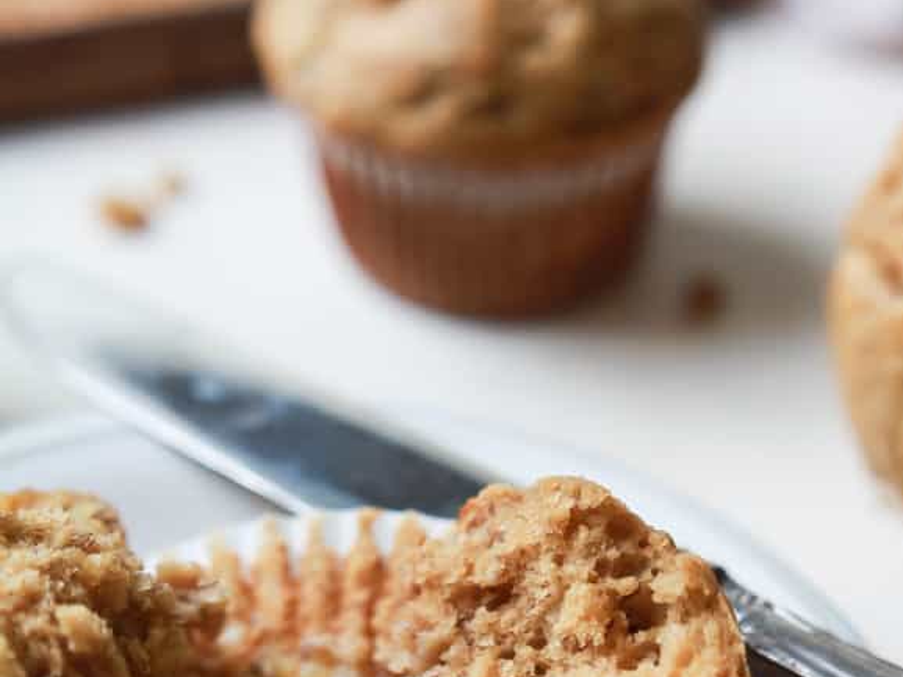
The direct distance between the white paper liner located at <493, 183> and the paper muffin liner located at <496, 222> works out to 0.8cm.
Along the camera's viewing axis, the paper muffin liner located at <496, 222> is 41.4cm out.
